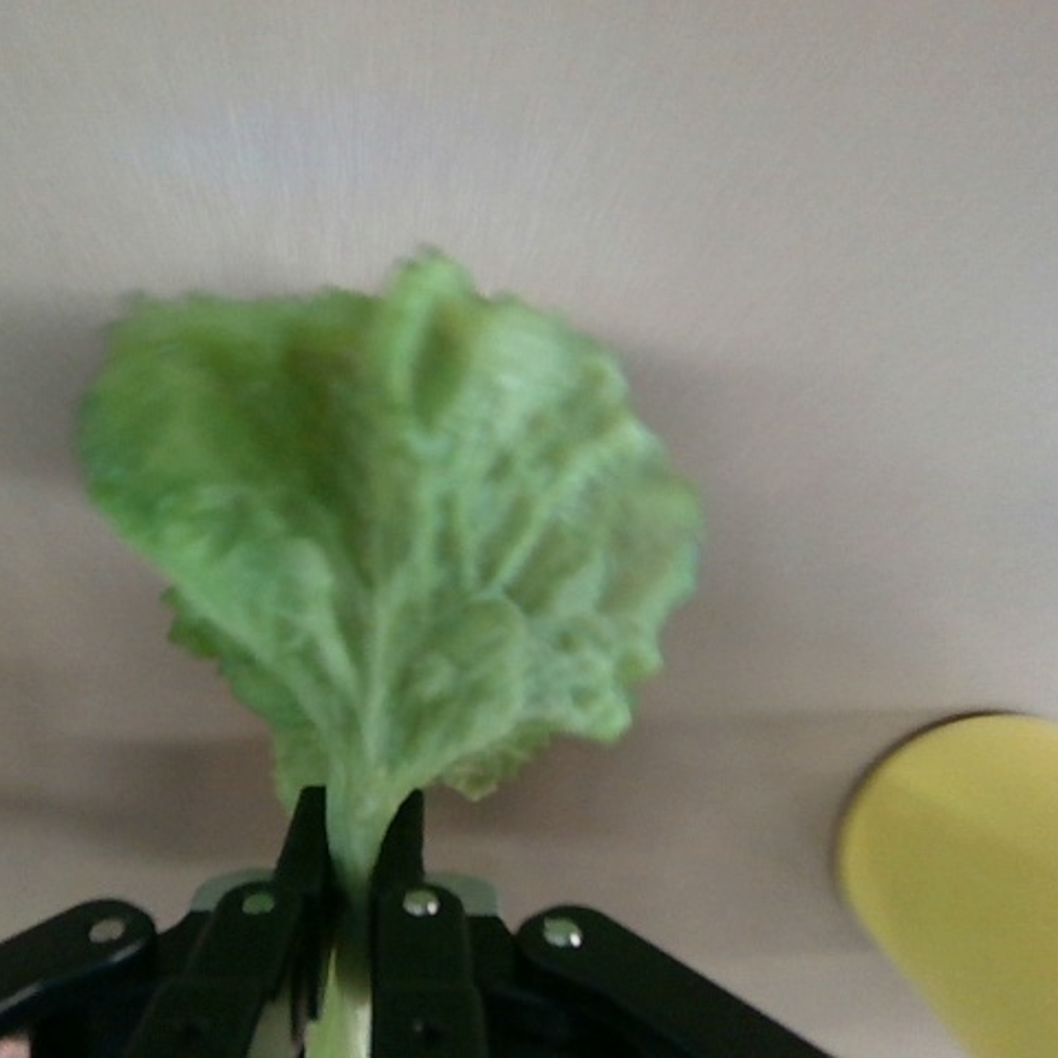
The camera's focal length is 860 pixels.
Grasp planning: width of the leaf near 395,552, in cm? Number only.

9.7

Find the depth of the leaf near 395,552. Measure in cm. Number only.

14.6

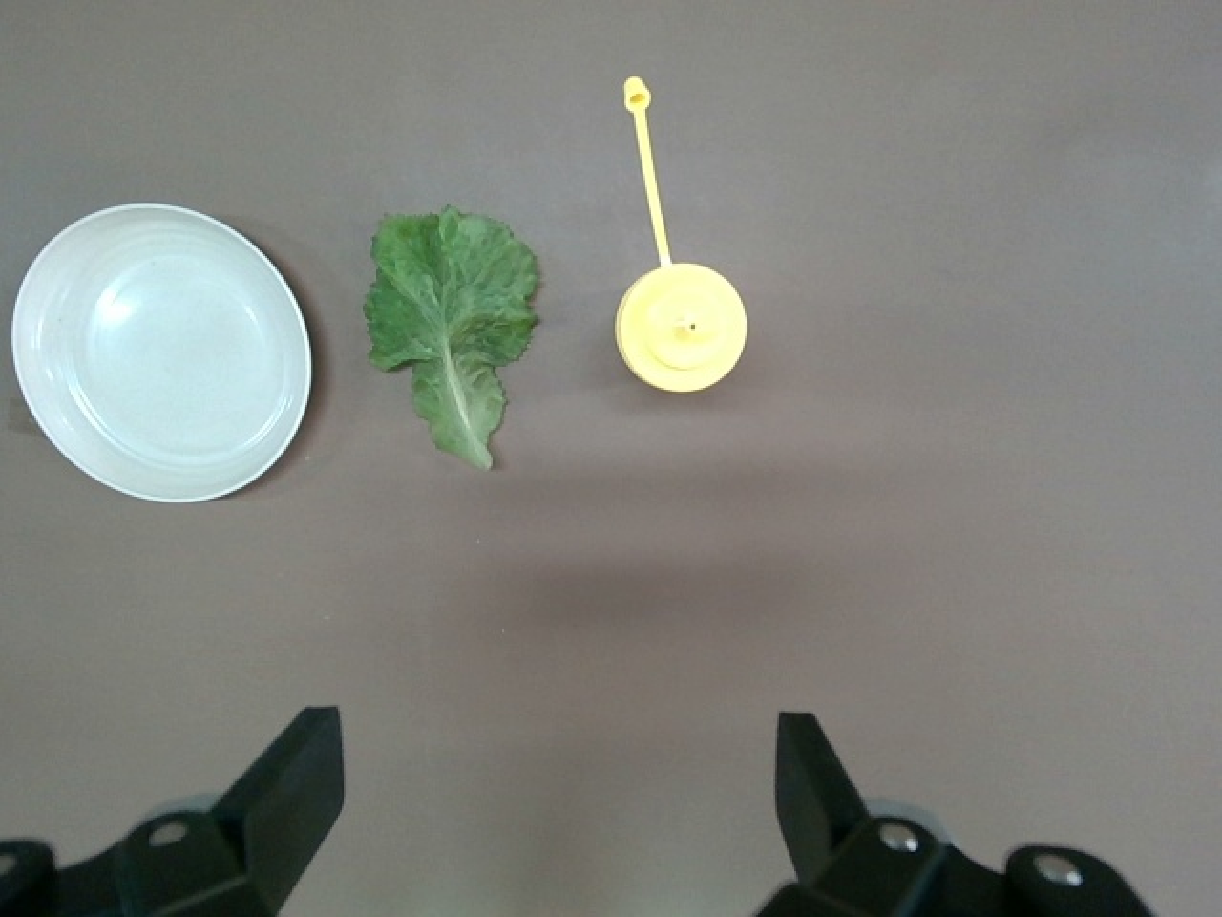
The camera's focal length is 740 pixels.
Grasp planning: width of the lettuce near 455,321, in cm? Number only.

11.3

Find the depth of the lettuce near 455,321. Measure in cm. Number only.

49.4

